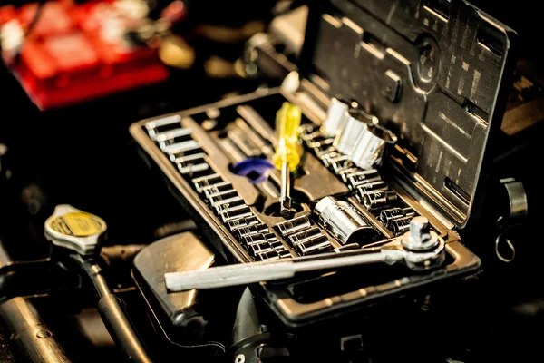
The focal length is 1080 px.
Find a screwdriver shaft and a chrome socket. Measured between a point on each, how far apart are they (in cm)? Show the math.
Screwdriver shaft: pixel (286, 191), depth ≈ 89.0 cm
Chrome socket: pixel (344, 221), depth ≈ 84.7 cm
Gap in the image plane ≈ 5.1 cm
Depth gap = 89.0 - 84.7 = 4.3 cm
Straight-line distance = √(gap in the image plane² + depth gap²) = √(5.1² + 4.3²) = 6.7 cm
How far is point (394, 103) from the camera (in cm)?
92.4
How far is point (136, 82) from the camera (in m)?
1.183
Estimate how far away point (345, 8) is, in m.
0.962
